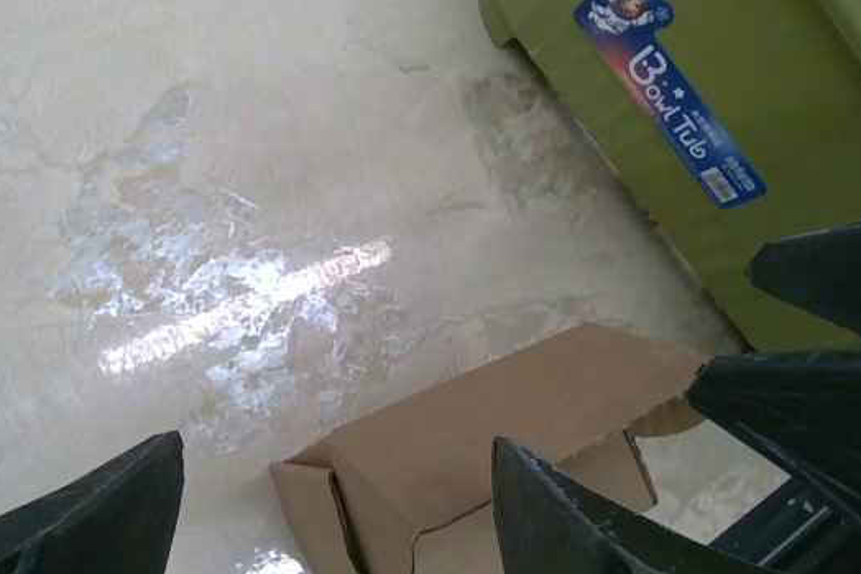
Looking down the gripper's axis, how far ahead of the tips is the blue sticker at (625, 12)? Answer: 209 millimeters
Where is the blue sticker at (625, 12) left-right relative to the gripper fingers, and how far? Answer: right: 120 millimeters
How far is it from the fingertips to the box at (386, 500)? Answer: 25 millimeters
